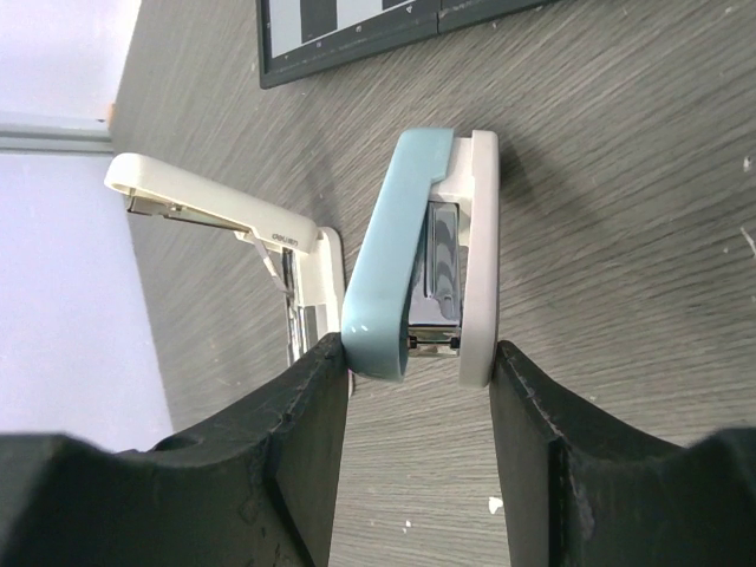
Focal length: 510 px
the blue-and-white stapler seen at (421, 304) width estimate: 3.8 centimetres
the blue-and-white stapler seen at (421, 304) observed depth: 14.0 centimetres
